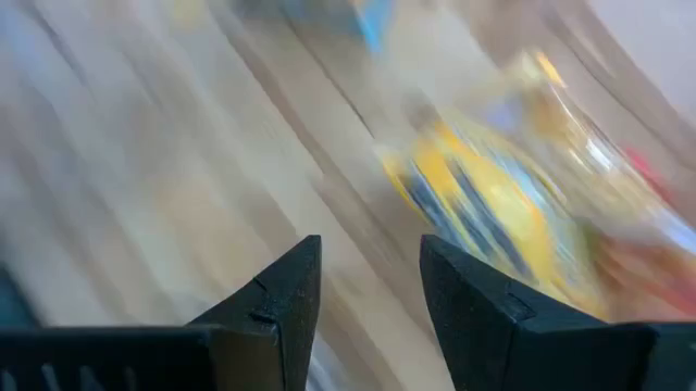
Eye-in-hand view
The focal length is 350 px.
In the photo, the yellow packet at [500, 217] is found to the right of the gripper.
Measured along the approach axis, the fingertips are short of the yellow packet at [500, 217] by 7 centimetres.
